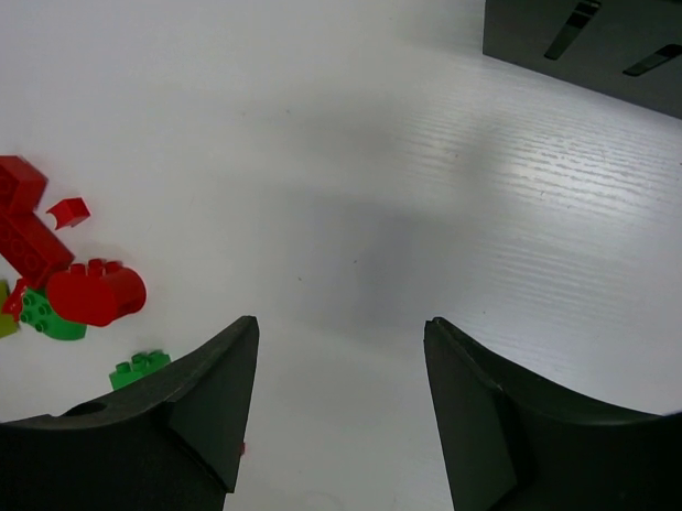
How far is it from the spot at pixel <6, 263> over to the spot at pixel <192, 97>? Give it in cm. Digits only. 23.3
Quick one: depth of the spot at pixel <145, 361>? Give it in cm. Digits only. 32.9
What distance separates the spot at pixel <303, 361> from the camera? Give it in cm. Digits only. 30.4
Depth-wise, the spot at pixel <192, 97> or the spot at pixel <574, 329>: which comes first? spot at pixel <574, 329>
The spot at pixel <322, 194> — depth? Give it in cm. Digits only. 27.4
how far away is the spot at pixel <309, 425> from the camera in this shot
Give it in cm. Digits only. 31.4
